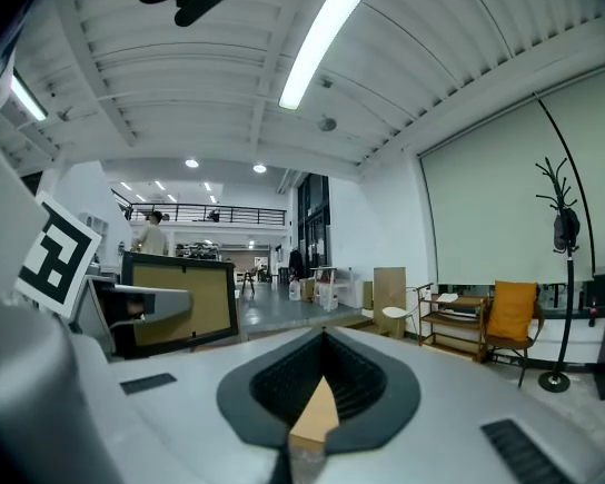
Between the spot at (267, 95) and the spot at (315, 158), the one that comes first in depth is the spot at (267, 95).
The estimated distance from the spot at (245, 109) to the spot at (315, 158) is 4.4 feet.
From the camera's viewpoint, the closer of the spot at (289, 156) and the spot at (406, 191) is the spot at (406, 191).
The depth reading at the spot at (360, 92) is 4.8 feet.
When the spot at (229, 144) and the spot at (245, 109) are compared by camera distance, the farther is the spot at (229, 144).
